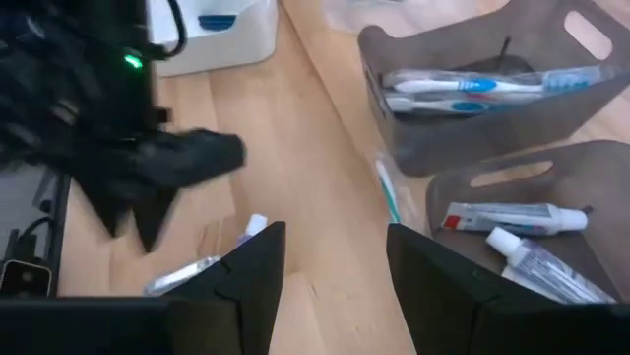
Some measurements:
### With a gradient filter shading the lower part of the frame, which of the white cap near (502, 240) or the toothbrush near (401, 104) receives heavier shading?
The white cap

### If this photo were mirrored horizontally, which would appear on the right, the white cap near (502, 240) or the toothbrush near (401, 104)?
The toothbrush

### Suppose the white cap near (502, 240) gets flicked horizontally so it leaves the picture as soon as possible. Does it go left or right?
Right

